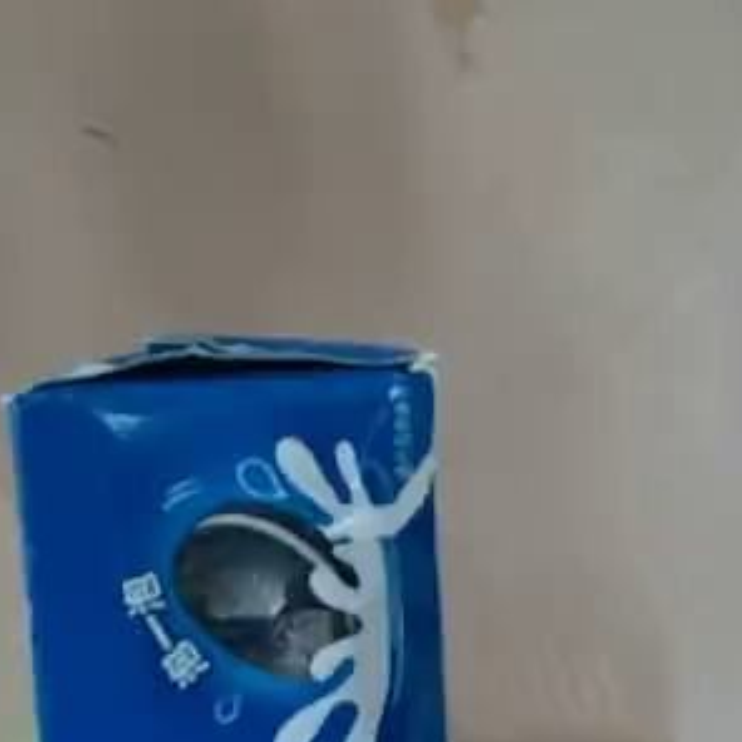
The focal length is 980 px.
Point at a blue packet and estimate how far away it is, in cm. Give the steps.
Location: (226, 507)
Opposite edges: (39, 697), (442, 679)
Size in pixels = sqrt((442 - 39)^2 + (697 - 679)^2) = 403 px
Actual size: about 4.4 cm
Depth = focal length * actual size / size in pixels = 980 * 4.4 / 403 = 10.7 cm
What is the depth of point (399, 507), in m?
0.10
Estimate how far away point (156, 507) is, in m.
0.10
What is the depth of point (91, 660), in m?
0.10
